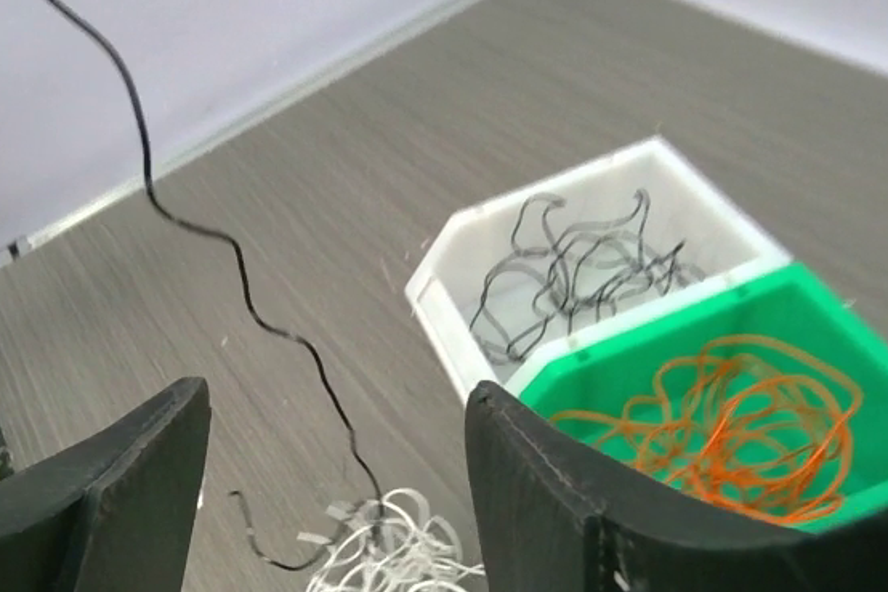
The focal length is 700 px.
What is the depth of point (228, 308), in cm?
52.7
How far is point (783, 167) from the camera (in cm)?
49.7
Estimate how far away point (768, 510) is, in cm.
34.0
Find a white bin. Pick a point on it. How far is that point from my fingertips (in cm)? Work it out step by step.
Where the fingertips would meet: pixel (331, 394), depth ≈ 14.9 cm
White bin: pixel (696, 222), depth ≈ 40.3 cm
Ahead = object depth − fingertip depth = 40.3 − 14.9 = 25.4 cm
Right of the fingertips ≈ 20.8 cm
Down from the fingertips ≈ -7.0 cm
Total distance = √(ahead² + right² + down²) = √(25.4² + 20.8² + (-7.0)²) = 33.6 cm
